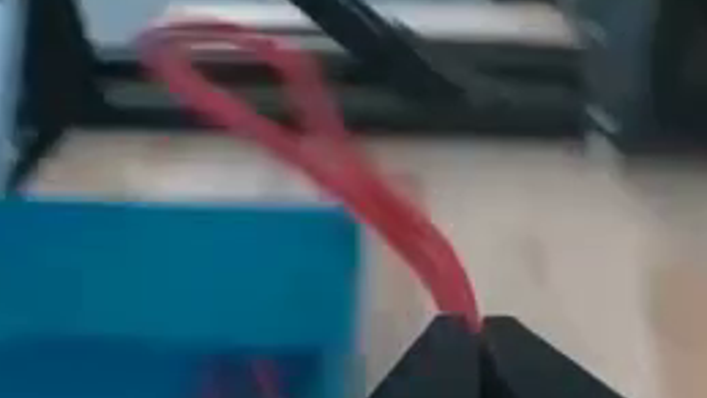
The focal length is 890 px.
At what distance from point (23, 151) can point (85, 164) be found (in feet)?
0.12

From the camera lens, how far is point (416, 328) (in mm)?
377

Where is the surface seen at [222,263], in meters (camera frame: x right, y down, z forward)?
(-0.051, 0.025, 0.355)

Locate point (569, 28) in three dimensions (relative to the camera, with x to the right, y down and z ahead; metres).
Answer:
(0.140, -0.111, 0.571)

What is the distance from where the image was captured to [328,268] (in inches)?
13.60

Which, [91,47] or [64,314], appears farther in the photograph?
[91,47]

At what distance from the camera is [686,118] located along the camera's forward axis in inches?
18.04

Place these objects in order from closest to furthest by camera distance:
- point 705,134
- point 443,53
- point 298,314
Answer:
point 298,314 → point 705,134 → point 443,53

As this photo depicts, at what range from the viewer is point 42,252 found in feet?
1.20

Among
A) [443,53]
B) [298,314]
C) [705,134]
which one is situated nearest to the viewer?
[298,314]

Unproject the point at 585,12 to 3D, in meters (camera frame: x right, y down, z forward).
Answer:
(0.149, -0.119, 0.561)

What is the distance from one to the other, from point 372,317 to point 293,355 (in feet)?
0.13

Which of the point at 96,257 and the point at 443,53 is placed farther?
the point at 443,53

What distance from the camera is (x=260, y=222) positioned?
0.34 m

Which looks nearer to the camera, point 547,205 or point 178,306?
point 178,306

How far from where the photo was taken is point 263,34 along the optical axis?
0.59 m

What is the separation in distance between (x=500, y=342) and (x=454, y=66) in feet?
1.38

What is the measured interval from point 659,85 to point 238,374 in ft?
0.87

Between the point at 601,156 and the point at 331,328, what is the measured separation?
19.2 centimetres

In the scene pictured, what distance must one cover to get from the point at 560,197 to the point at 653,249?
0.06 m

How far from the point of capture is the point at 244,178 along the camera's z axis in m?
0.48

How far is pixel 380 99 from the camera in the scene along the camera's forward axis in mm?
506

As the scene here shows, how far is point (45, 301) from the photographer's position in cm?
37.7
